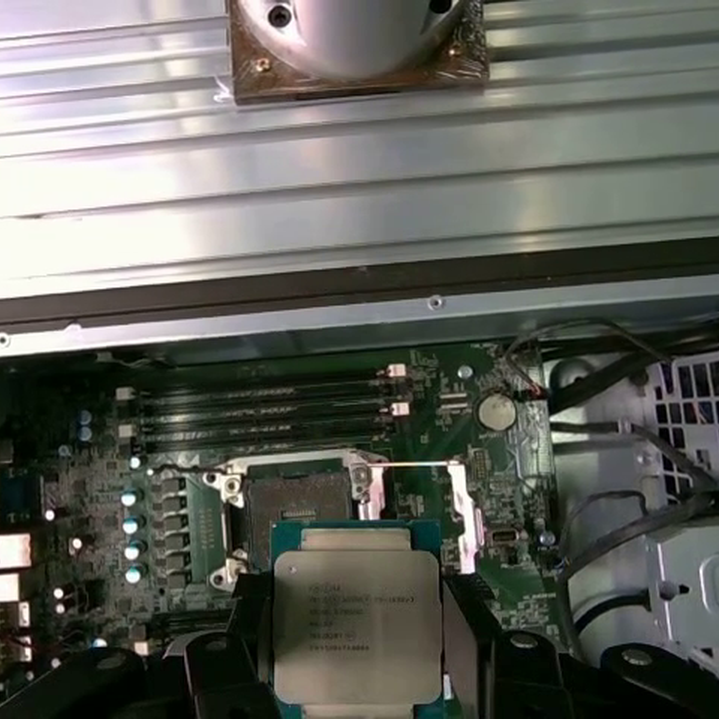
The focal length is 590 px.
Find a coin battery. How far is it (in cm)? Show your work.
Location: (495, 409)
Endpoints: (477, 413), (517, 413)
Apparent size = 517 - 477 = 40 px
Actual size ≈ 2.2 cm
Distance from the camera = focal length · actual size / apparent size = 590 · 2.2 / 40 = 32.5 cm
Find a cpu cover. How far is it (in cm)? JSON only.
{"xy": [465, 517], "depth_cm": 32.3}
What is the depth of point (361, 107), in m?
0.366
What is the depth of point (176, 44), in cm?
37.5
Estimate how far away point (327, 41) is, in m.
0.334
